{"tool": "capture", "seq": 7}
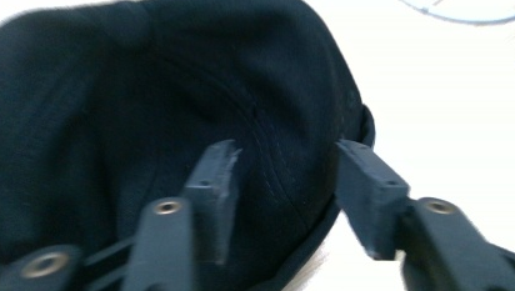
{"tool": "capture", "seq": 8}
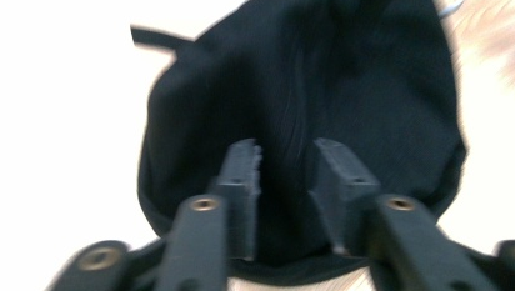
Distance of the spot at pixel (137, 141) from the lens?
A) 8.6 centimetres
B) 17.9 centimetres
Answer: B
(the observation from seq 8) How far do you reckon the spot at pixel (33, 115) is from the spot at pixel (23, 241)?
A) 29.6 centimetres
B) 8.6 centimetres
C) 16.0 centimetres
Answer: B
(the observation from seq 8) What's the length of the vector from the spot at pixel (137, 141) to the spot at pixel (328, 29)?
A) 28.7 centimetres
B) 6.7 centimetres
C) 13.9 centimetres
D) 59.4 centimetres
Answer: C
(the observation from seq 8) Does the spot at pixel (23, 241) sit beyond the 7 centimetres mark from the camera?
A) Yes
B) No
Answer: A
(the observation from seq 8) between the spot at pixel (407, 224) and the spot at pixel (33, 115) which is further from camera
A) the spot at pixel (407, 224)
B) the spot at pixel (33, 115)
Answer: B
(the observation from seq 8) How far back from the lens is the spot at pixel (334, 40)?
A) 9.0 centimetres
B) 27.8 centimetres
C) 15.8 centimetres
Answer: C
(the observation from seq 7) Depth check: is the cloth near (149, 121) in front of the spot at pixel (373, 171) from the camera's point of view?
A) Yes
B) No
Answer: B
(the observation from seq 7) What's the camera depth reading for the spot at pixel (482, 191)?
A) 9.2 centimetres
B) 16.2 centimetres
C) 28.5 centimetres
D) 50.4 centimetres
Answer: B
